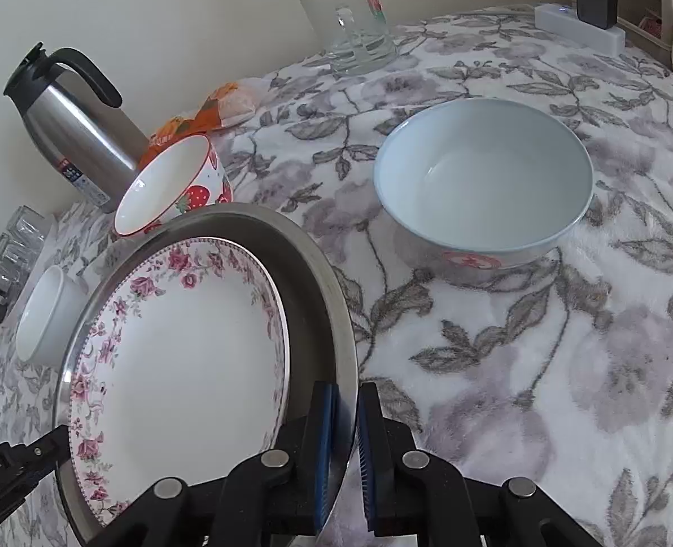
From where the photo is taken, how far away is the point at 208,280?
201mm

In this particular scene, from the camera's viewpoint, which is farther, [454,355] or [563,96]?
[563,96]

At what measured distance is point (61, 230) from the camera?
0.524 m

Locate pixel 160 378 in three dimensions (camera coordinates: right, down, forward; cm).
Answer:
(-11.2, 6.5, 19.2)

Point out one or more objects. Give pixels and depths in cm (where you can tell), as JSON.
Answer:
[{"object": "power strip", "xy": [582, 26]}, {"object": "plate", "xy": [186, 354], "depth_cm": 19.3}, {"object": "tray", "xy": [327, 287], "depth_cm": 14.0}, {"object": "glass mug", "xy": [349, 26]}, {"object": "pale blue bowl", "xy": [485, 184], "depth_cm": 18.2}]

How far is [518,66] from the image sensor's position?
0.867ft

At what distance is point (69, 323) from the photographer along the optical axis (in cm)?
26.6

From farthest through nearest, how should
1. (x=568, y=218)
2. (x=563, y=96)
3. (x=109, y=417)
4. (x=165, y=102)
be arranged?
(x=165, y=102) → (x=563, y=96) → (x=109, y=417) → (x=568, y=218)

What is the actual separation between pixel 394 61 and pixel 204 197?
263 mm

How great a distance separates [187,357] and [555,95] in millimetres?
350

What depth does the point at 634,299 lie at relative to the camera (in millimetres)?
134

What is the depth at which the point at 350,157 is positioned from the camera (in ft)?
0.882

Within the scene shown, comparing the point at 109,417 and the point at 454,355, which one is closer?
the point at 454,355

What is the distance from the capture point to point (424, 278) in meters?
0.191

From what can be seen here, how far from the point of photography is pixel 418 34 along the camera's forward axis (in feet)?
1.196

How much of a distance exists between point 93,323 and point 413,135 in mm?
246

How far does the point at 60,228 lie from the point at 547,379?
0.780 m

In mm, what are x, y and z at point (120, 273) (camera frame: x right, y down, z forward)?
(-155, -3, 214)
